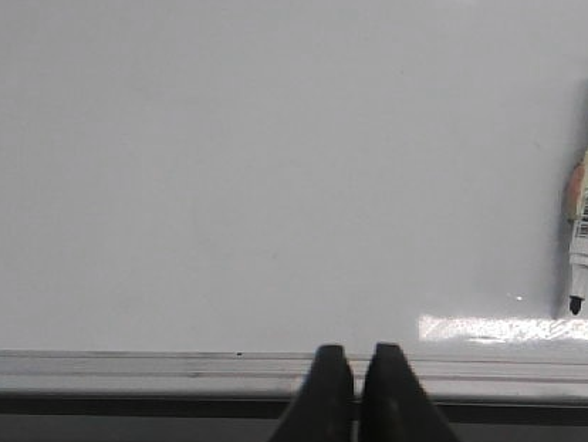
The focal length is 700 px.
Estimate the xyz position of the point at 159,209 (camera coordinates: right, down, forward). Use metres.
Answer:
(-0.065, -0.006, 0.347)

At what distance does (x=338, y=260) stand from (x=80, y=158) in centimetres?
13.7

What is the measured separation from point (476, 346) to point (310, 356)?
77 mm

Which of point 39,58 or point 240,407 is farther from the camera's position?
point 39,58

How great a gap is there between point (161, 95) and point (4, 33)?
0.089m

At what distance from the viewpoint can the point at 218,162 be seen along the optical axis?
0.350 meters

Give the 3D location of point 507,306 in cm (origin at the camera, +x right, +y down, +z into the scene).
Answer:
(10.0, 4.0, 32.2)

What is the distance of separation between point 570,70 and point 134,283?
0.238 metres

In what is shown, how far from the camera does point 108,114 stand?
0.360 m

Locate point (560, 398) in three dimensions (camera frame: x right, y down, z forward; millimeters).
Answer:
(120, 80, 310)

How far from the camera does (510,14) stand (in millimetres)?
351

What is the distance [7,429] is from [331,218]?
6.80 inches

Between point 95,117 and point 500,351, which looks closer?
point 500,351

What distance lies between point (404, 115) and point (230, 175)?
9.1 centimetres

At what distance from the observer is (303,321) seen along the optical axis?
0.329 meters

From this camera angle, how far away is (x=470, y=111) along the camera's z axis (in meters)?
0.342

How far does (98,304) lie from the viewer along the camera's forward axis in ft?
1.115

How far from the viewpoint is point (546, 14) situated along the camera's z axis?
34.9 cm

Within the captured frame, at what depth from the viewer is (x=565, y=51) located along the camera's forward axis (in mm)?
344

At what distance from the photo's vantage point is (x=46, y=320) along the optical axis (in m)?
0.340
